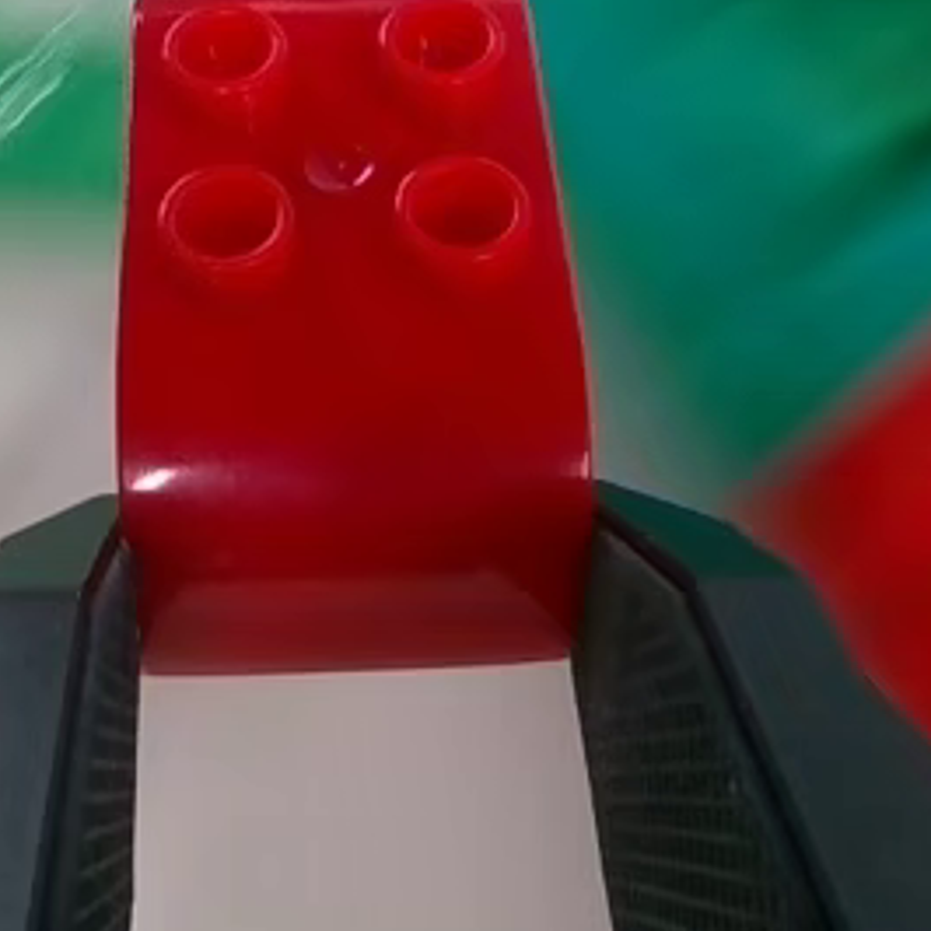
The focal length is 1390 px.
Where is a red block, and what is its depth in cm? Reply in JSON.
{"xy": [355, 323], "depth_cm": 9.5}
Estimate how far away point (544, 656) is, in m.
0.100
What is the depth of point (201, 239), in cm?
9.9
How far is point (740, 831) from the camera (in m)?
0.064
